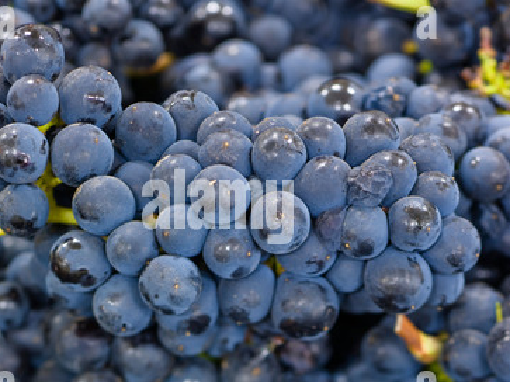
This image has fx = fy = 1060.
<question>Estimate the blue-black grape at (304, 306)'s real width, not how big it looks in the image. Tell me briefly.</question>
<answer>To grasp the blue-black grape at (304, 306), the gripper must open about 0.6 inches.</answer>
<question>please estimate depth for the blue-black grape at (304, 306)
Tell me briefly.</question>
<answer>Relative to the camera, the blue-black grape at (304, 306) sits at a depth of 8.7 inches.</answer>
